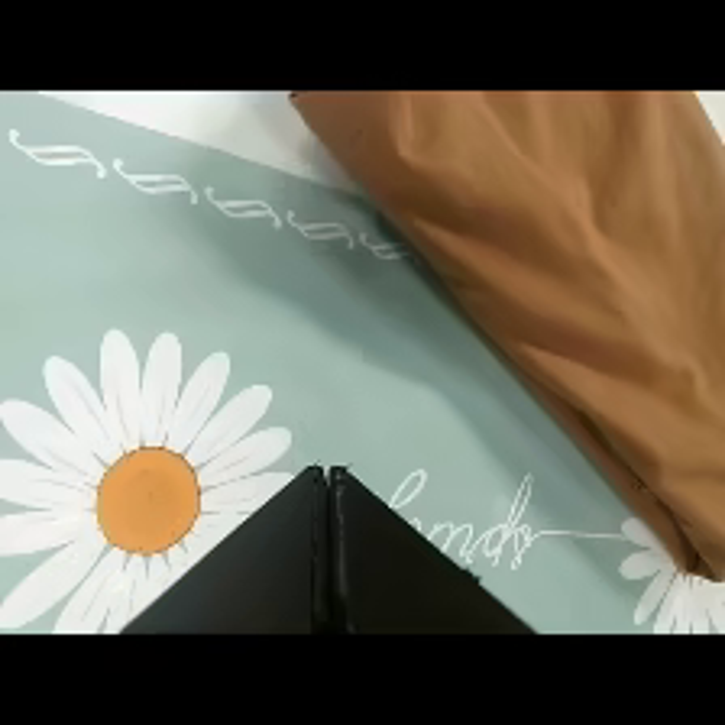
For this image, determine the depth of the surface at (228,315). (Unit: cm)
Approximately 29.6 cm

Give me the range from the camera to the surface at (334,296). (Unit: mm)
Approximately 321 mm

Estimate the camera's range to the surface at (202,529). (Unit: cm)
Approximately 28.6 cm

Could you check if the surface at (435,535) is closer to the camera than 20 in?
Yes

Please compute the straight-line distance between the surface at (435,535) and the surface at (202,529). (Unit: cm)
Approximately 10.9 cm

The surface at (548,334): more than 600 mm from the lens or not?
No

